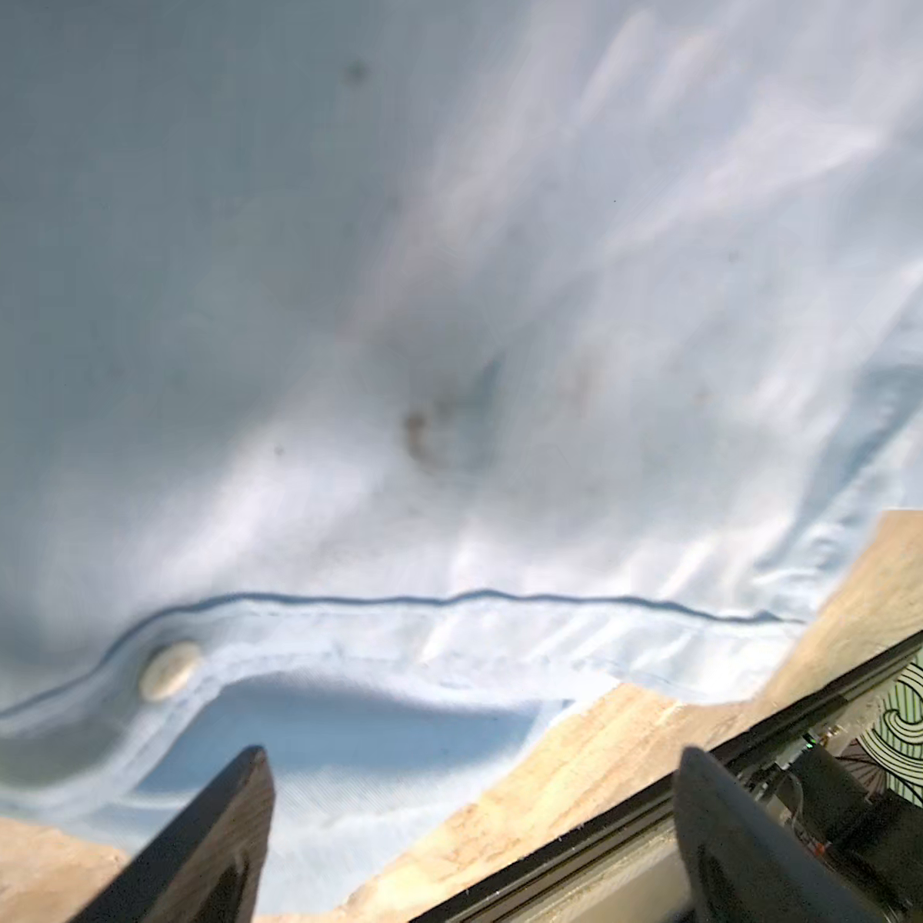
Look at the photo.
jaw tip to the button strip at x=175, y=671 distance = 60 mm
